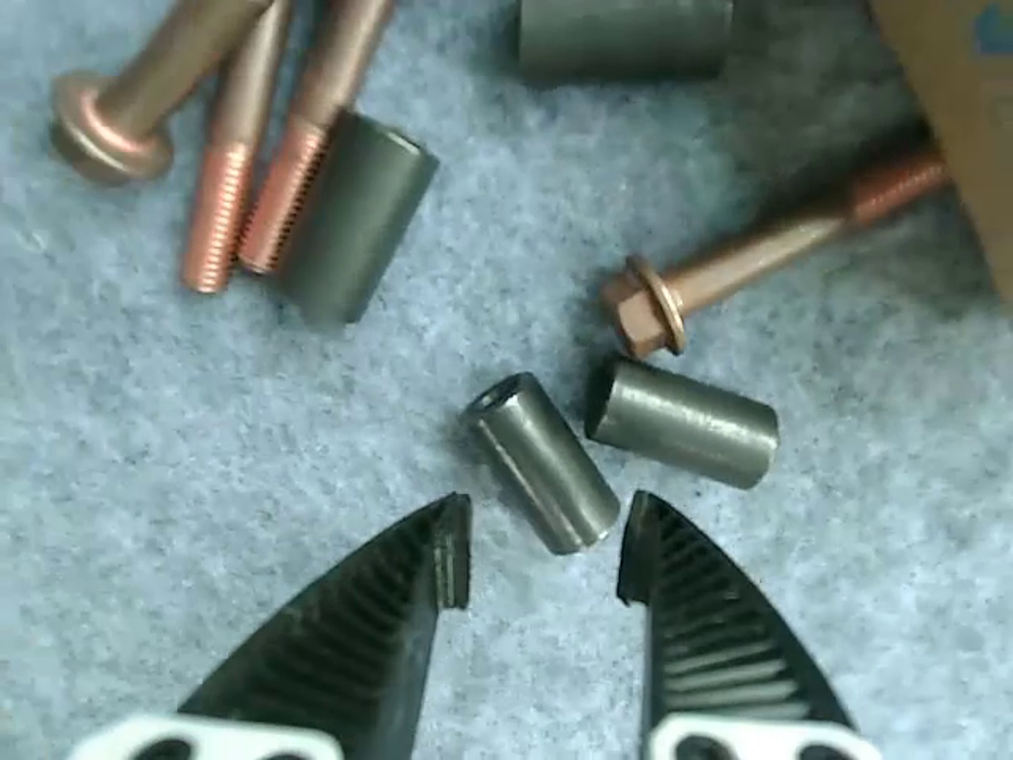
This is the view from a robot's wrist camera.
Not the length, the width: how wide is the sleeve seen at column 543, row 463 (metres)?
Roughly 0.018 m.
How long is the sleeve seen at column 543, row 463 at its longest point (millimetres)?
around 38 mm
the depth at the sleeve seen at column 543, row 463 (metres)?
It's 0.138 m away.
